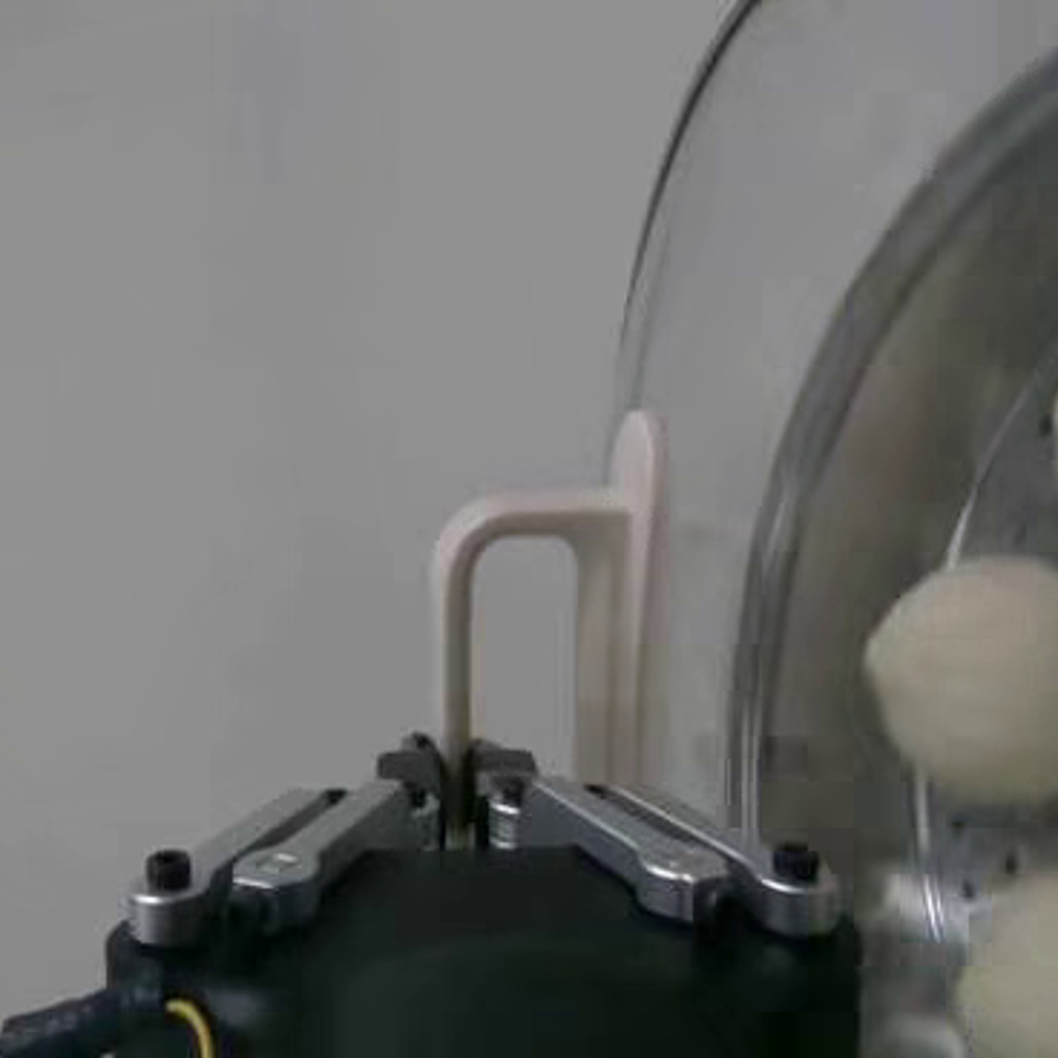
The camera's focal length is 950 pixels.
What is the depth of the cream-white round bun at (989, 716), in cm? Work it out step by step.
Physical size ≈ 7.3 cm
Opposite edges: (989, 559), (989, 803)
Size in the image = 803 − 559 = 244 px
Distance from the camera = focal length × physical size ÷ size in the image = 950 × 7.3 ÷ 244 = 28.4 cm
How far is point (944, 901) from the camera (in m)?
0.321
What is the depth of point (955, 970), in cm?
30.8
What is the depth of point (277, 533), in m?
0.536
